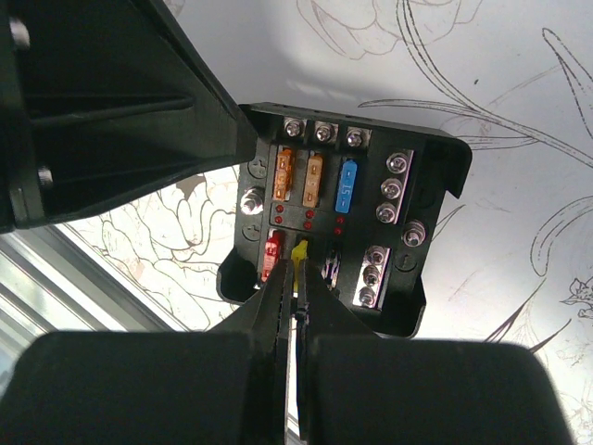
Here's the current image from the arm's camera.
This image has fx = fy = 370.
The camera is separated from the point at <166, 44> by four inches.
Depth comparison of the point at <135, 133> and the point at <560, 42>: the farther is the point at <560, 42>.
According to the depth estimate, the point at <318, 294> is four inches from the camera.
